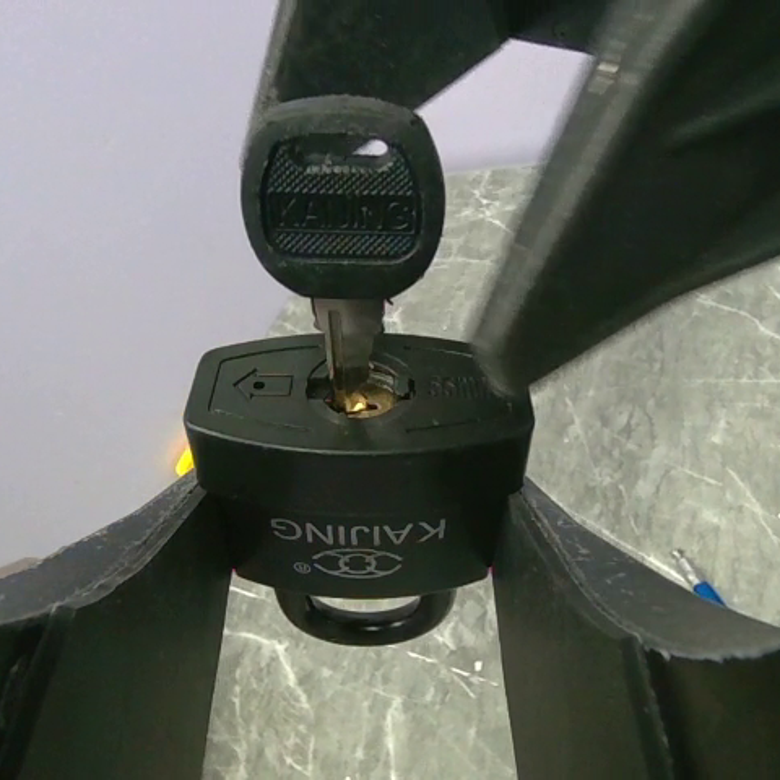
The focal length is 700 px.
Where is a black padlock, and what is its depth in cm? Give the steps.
Location: (359, 494)
Endpoints: (203, 489), (519, 489)
Size in the image = 519 − 203 = 316 px
Actual size ≈ 5.4 cm
Depth = focal length × actual size / size in the image = 700 × 5.4 / 316 = 12.0 cm
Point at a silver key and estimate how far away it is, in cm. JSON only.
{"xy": [346, 317], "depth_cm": 10.1}
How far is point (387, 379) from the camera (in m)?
0.12
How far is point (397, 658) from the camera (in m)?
0.56
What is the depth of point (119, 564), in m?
0.09
